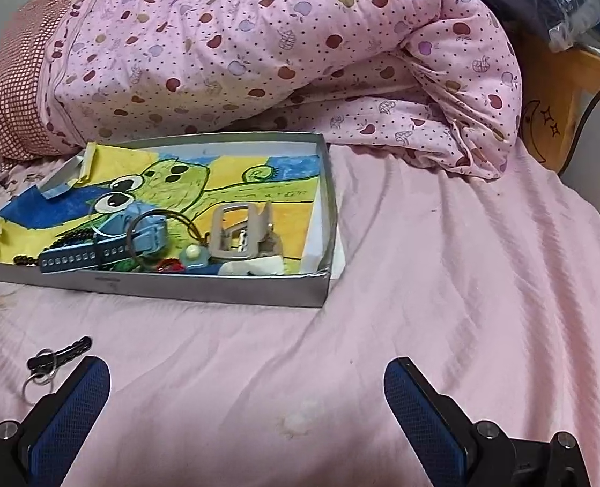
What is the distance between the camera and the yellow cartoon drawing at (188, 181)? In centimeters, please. 36.8
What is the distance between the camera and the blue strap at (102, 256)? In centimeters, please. 21.5
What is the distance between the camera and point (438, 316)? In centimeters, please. 20.5
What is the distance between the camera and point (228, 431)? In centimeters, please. 15.5
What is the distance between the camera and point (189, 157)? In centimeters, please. 41.1
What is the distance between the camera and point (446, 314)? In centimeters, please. 20.6
